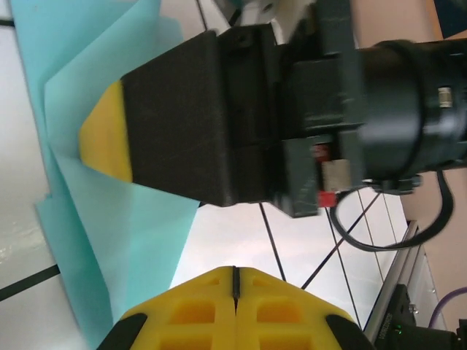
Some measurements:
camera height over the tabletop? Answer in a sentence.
The lens's height over the tabletop is 13.3 centimeters.

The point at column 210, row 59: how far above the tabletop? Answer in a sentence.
Relative to the tabletop, the height of the point at column 210, row 59 is 7.2 centimeters.

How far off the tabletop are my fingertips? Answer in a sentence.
The fingertips are 6.5 centimeters off the tabletop.

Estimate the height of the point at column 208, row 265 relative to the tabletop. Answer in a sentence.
Measured up from the tabletop, the point at column 208, row 265 is at 0.0 centimeters.

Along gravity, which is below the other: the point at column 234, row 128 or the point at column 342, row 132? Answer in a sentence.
Of the point at column 234, row 128 and the point at column 342, row 132, the point at column 234, row 128 is lower.

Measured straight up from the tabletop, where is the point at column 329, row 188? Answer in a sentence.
The point at column 329, row 188 is 9.6 centimeters above the tabletop.

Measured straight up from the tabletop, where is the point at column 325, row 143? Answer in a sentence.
Relative to the tabletop, the height of the point at column 325, row 143 is 9.7 centimeters.

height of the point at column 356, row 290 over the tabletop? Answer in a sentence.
Measured up from the tabletop, the point at column 356, row 290 is at 0.0 centimeters.

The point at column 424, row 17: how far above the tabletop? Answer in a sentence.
Measured up from the tabletop, the point at column 424, row 17 is at 9.6 centimeters.

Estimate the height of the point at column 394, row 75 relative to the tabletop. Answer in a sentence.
The point at column 394, row 75 is 11.4 centimeters above the tabletop.

